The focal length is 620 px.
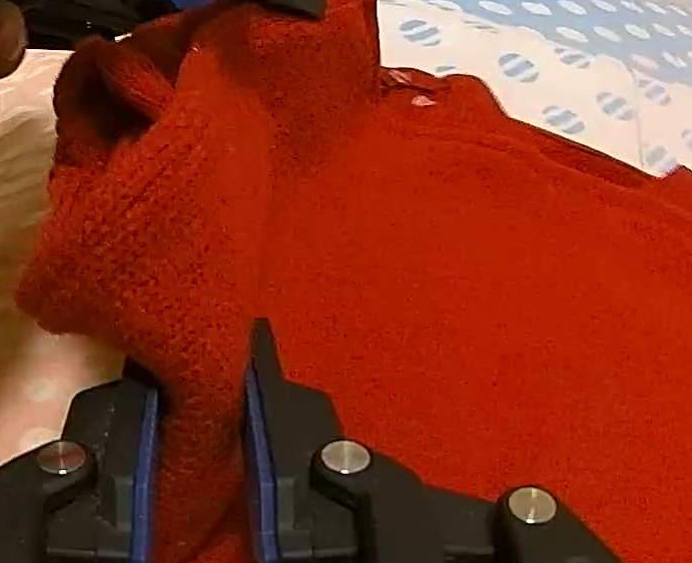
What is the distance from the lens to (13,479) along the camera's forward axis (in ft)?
0.230

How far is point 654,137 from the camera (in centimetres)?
35.0

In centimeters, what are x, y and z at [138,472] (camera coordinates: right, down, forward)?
(-2.7, 2.7, 8.0)

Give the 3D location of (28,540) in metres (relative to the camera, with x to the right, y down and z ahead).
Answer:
(-0.034, 0.032, 0.061)

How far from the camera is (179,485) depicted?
10.4cm

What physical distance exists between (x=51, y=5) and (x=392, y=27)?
279 mm

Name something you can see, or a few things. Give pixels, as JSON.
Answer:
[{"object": "red knitted sweater", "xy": [537, 291]}]

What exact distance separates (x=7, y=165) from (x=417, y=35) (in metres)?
0.279

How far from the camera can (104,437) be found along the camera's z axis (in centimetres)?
8.5

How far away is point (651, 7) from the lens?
0.600m

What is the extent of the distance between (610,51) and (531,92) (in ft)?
0.516

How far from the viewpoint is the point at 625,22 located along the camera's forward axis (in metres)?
0.526

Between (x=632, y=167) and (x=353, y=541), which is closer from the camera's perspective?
(x=353, y=541)

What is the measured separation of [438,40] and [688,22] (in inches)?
16.80

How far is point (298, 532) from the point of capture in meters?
0.074

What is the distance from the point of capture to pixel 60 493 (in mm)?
71
